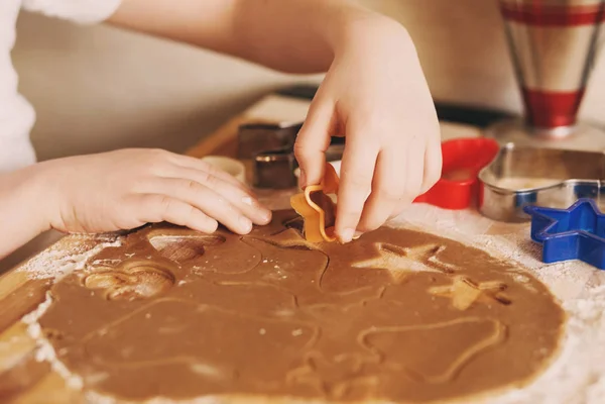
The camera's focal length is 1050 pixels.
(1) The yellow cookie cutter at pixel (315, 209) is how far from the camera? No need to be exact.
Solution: 569 millimetres
